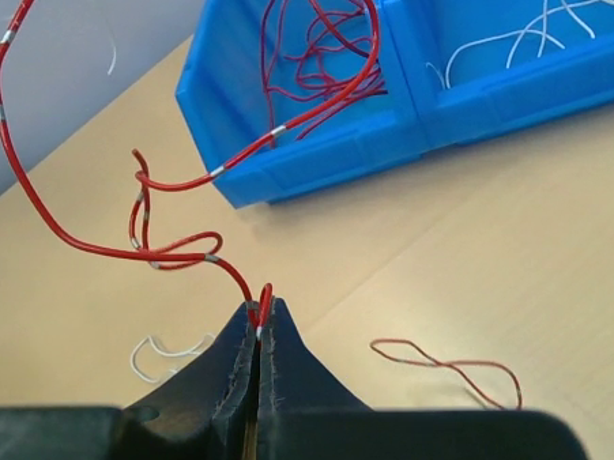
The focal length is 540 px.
[INFO] larger camera distance the surface at (x=174, y=272) or the surface at (x=395, y=370): the surface at (x=174, y=272)
[INFO] the surface at (x=275, y=112) range from camera: 18.9 inches
[INFO] camera depth of the surface at (x=23, y=159): 29.4 inches
[INFO] the surface at (x=567, y=150) depth value: 13.1 inches
[INFO] distance from the surface at (x=27, y=403) to the surface at (x=275, y=112): 12.8 inches
[INFO] measured depth of the surface at (x=27, y=403): 16.9 inches
[INFO] sensor-to-surface at (x=106, y=374) distance: 15.9 inches
